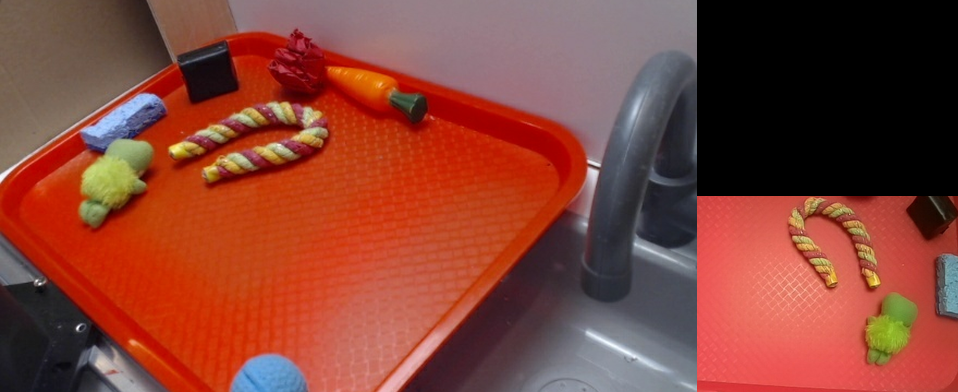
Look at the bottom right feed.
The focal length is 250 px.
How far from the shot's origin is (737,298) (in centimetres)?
27.9

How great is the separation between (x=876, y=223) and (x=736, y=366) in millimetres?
236

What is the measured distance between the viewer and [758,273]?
29.0 centimetres

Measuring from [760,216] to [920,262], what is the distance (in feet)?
0.649

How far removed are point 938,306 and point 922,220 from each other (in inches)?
3.97

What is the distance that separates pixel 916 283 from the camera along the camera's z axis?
321 millimetres

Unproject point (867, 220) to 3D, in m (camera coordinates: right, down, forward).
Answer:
(0.047, -0.087, 0.329)

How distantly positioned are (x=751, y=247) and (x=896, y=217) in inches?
7.07

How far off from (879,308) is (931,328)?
6.4cm

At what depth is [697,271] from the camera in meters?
0.278

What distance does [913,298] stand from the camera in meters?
0.316

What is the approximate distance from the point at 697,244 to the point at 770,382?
185 millimetres

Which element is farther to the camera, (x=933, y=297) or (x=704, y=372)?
(x=933, y=297)

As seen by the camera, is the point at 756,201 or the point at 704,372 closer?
the point at 704,372

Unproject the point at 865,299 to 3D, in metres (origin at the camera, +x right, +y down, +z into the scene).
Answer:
(0.044, 0.007, 0.305)

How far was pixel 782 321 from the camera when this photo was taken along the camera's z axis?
0.926 feet

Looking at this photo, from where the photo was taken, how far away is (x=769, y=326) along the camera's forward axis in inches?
10.96

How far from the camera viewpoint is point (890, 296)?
0.928ft

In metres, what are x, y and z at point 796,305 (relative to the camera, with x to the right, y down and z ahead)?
(-0.034, 0.012, 0.289)

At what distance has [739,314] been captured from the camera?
0.276m
